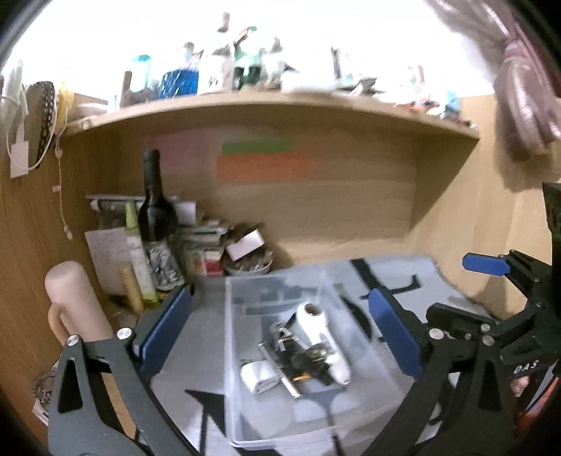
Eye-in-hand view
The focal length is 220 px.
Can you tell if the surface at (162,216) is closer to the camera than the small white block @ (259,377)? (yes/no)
no

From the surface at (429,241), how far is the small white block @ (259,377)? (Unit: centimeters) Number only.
52.2

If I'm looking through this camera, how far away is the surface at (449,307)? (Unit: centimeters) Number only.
10.5

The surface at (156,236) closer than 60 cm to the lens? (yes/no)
yes

